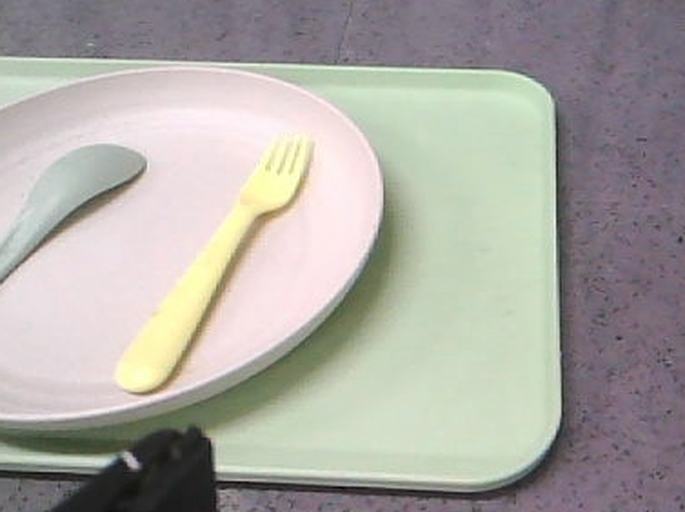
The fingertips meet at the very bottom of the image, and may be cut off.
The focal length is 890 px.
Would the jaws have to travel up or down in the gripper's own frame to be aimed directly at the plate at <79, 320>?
down
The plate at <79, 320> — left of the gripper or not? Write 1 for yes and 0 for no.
1
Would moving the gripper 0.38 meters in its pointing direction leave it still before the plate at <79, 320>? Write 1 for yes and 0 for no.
0
